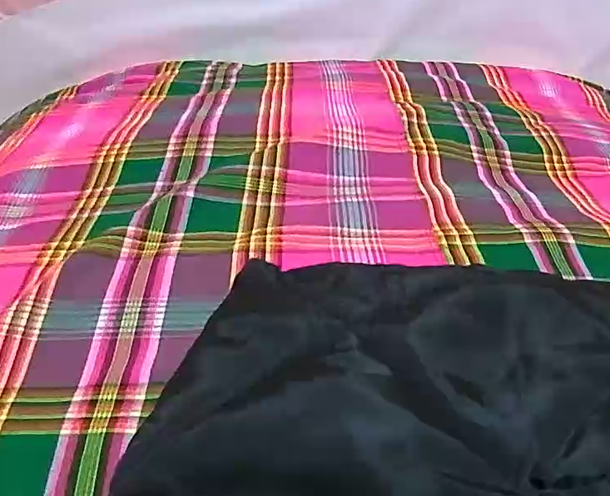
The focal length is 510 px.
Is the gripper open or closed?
No gripper is visible.
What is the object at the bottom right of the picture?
It is a piece of black, slightly shiny, wrinkled fabric, possibly a garment.
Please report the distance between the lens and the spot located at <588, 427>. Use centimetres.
11.3 centimetres
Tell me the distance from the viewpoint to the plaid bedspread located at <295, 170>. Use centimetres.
39.9 centimetres
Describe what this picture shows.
A piece of dark, wrinkled fabric lies on a bright plaid cloth in pink, green, purple and yellow, with a plain pale surface behind it.
